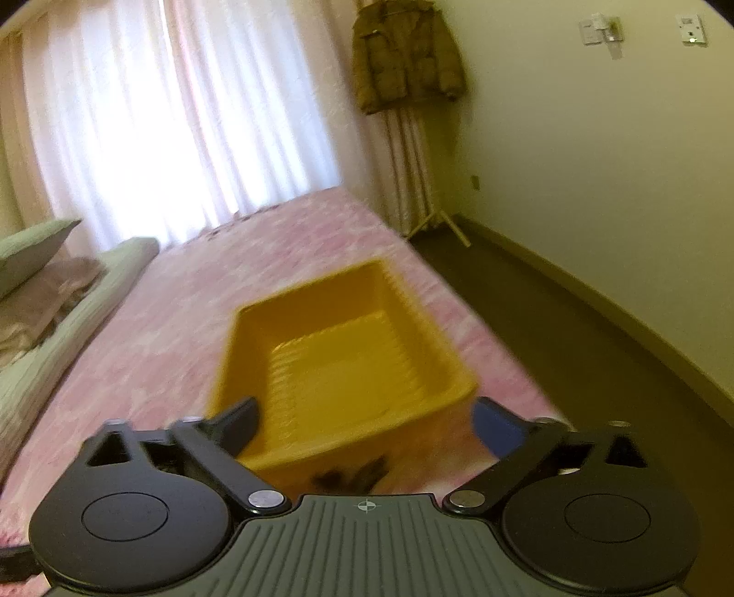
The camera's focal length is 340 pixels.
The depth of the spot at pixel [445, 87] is 56.7 in.
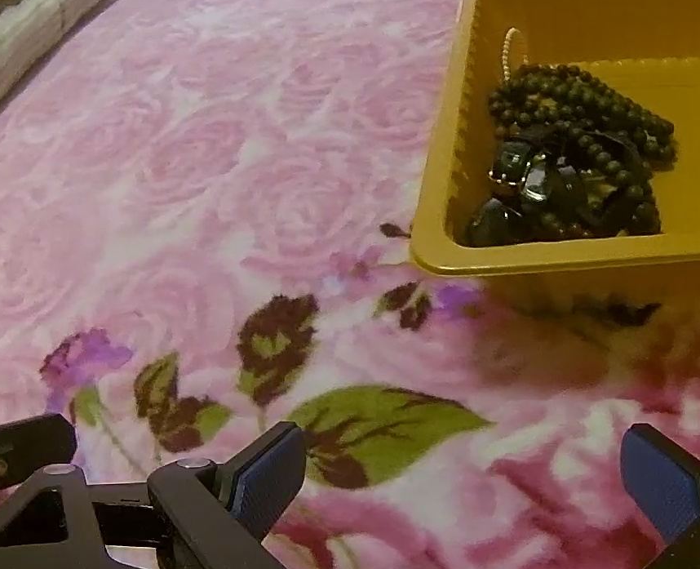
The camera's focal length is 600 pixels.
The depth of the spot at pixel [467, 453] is 8.7 in.
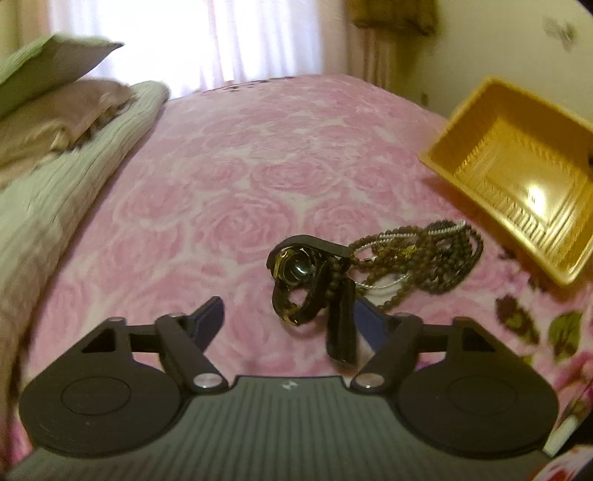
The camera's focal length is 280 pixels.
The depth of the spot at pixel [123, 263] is 10.9 in.
